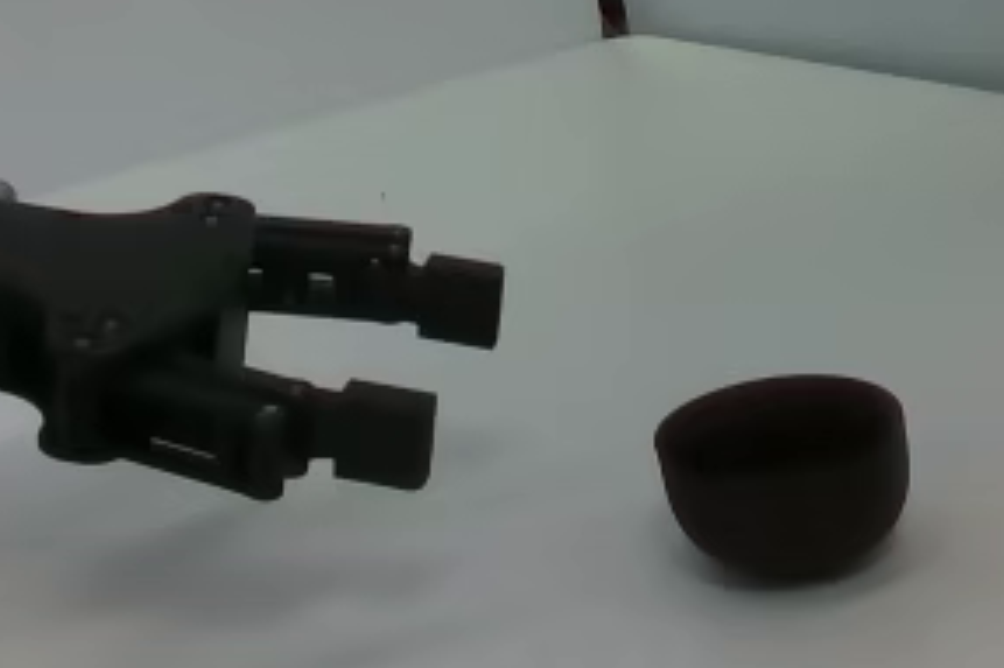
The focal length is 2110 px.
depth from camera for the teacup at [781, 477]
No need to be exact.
41 centimeters
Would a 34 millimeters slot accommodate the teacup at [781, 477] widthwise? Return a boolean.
False
